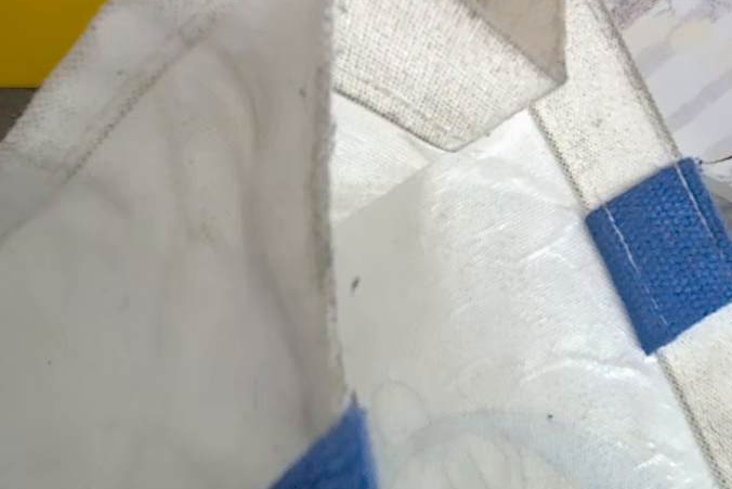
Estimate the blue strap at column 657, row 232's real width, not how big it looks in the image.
That'd be about 3 cm.

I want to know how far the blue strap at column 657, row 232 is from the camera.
21 cm from the camera.

